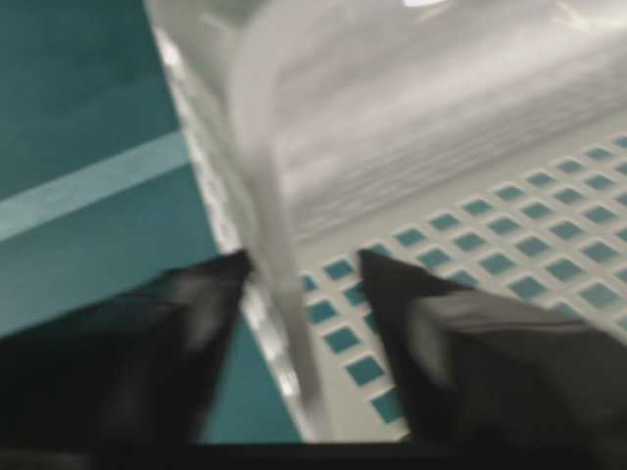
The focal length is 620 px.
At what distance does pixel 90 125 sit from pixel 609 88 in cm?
20.8

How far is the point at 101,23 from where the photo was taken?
18.8 cm

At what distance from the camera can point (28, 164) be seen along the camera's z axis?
196 mm

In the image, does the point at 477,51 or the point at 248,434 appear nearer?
the point at 477,51

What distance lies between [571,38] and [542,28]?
1.7 centimetres

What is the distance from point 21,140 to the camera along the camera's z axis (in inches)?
7.56

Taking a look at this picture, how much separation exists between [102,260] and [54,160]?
4.1 cm

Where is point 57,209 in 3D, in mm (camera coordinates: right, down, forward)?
(-82, -6, 206)

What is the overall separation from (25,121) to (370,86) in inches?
4.51

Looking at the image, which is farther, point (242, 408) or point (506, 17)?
point (242, 408)

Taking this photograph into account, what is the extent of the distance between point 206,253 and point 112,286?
0.04m

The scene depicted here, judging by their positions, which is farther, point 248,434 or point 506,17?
point 248,434

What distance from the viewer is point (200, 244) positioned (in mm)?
233

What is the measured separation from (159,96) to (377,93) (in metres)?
0.08

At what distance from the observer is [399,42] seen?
0.702 ft

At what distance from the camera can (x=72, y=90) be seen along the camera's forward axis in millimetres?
192

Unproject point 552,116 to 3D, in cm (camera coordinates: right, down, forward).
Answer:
(10.2, -4.6, 25.7)

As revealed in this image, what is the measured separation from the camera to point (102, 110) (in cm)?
19.9

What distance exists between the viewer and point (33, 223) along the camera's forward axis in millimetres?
205

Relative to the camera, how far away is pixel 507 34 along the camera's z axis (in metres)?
0.23

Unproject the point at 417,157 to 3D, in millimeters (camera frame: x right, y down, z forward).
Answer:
(45, -28, 245)
